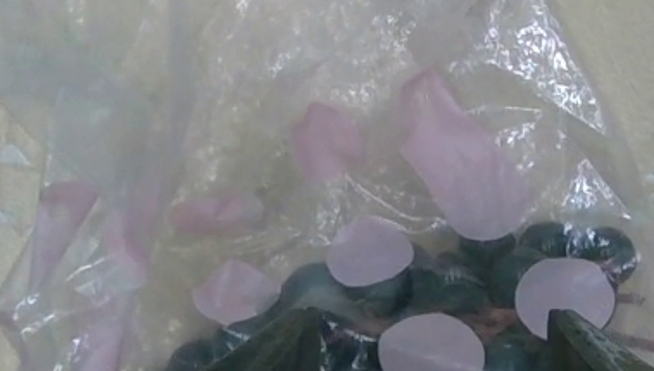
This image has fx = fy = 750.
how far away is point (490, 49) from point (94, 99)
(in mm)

130

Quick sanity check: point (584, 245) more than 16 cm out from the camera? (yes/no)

Yes.

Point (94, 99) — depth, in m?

0.254

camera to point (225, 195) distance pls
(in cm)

25.2

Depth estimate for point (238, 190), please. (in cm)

25.1

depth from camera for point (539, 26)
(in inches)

9.5

